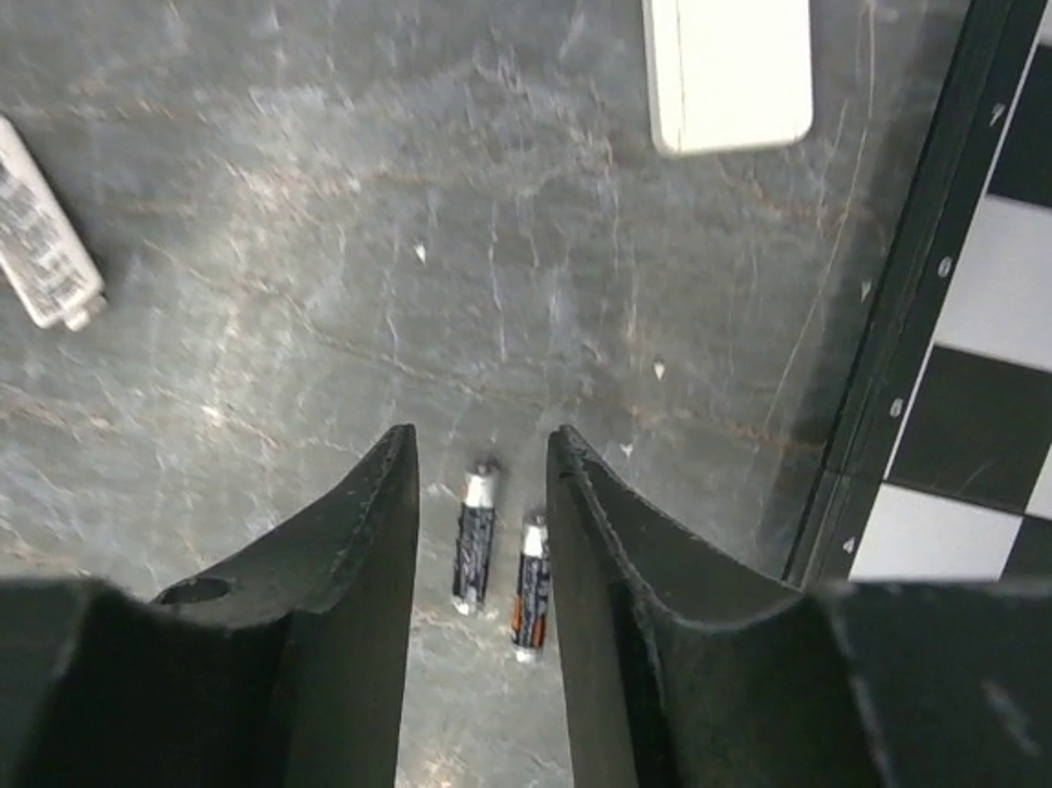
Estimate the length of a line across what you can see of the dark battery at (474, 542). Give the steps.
Real span ≈ 4.4 cm
Opposite edges: (468, 613), (482, 461)
Apparent span = sqrt((482 - 468)^2 + (613 - 461)^2) = 153 px
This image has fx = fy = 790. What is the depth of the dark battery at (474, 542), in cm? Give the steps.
Distance from the camera = focal length * real span / apparent span = 790 * 4.4 / 153 = 22.7 cm
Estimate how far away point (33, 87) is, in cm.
21.5
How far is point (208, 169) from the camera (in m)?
0.215
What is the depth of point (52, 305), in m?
0.217
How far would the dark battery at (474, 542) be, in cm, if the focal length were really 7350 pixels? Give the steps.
Distance from the camera = focal length * real span / apparent span = 7350 * 4.4 / 153 = 211.4 cm
